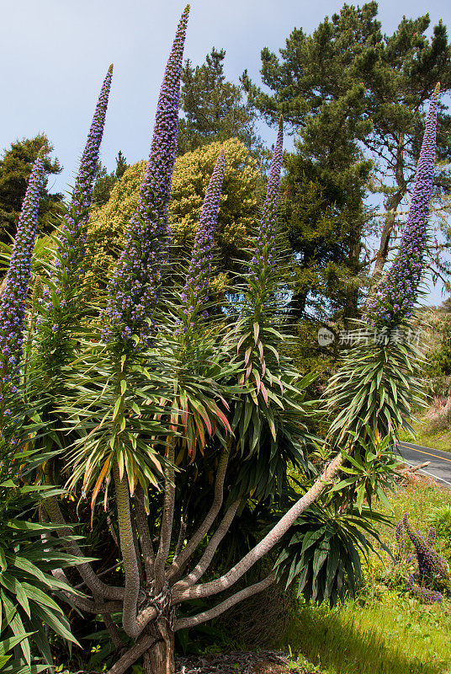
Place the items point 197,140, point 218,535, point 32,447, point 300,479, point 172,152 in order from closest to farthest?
point 172,152 < point 32,447 < point 218,535 < point 300,479 < point 197,140

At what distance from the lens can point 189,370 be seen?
421 centimetres

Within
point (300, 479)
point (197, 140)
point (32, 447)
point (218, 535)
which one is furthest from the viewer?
point (197, 140)

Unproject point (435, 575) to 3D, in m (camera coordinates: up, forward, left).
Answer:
(-4.05, 7.96, -3.58)

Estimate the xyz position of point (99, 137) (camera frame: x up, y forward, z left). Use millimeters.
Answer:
(1621, 3805, 1025)

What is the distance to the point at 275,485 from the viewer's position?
4879mm

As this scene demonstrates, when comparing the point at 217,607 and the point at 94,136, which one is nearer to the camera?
the point at 94,136

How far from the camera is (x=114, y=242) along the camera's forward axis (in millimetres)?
2904

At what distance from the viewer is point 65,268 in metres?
3.72

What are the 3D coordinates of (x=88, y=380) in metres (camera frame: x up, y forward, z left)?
(-0.32, 3.40, 1.00)

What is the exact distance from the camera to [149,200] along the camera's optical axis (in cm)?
322

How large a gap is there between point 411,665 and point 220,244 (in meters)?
12.9

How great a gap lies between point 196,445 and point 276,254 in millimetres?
2042

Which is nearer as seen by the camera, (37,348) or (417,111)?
(37,348)

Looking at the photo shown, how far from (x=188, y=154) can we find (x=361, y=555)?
569 inches

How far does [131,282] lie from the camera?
124 inches

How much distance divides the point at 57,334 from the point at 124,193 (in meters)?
13.9

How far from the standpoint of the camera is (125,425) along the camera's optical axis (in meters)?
3.28

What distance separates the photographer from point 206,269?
13.8 ft

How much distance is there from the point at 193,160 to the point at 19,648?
15588mm

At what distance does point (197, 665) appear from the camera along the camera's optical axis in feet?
15.0

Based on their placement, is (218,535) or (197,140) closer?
(218,535)

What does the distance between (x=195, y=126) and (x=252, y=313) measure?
2572 centimetres
